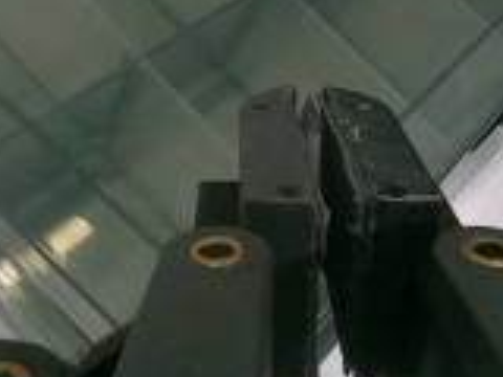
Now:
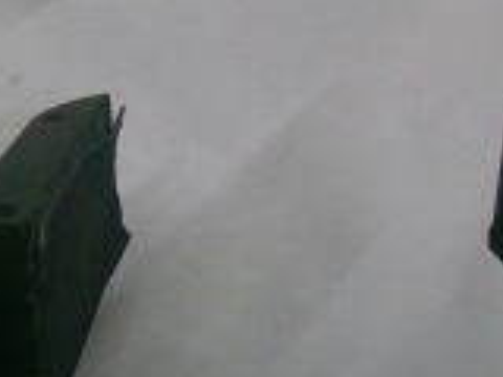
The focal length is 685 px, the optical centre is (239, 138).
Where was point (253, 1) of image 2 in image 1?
out of view
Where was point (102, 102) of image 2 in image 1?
on the gripper
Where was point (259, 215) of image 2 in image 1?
out of view
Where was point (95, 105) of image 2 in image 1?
on the gripper
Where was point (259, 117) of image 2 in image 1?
out of view
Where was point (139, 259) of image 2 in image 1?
out of view
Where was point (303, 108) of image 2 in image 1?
out of view
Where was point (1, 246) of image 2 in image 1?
on the gripper
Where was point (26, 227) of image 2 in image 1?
on the gripper
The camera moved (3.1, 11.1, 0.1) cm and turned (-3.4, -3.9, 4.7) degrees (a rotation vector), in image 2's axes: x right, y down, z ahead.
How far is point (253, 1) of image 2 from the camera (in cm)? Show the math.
Same point in image 1: out of view, so can't triangulate
Estimated depth ≈ 15.5 cm
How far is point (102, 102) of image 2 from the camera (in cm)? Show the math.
Same point in image 1: it moves with the camera, so can't triangulate
Estimated depth ≈ 9.6 cm
